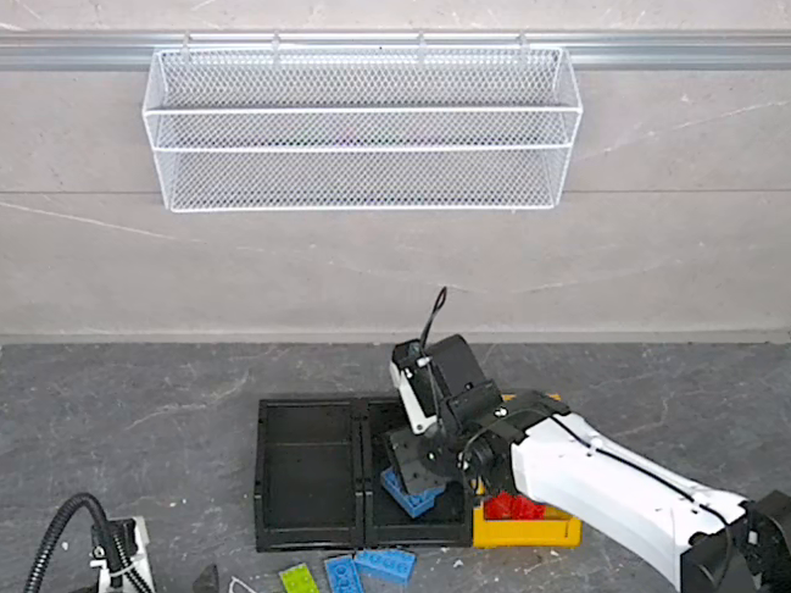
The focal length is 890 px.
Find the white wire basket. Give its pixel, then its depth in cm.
(421, 142), 95.8 cm
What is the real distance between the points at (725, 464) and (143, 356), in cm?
77.3
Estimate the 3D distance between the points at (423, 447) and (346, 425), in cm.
29.9
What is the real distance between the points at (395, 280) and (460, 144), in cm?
26.7
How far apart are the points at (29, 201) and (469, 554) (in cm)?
68.0
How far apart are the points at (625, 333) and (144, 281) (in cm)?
67.8
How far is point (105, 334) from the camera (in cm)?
126.5
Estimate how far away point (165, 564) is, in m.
1.02
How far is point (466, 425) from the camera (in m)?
0.74
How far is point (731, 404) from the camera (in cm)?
117.1
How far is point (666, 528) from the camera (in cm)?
58.4
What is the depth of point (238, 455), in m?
1.11
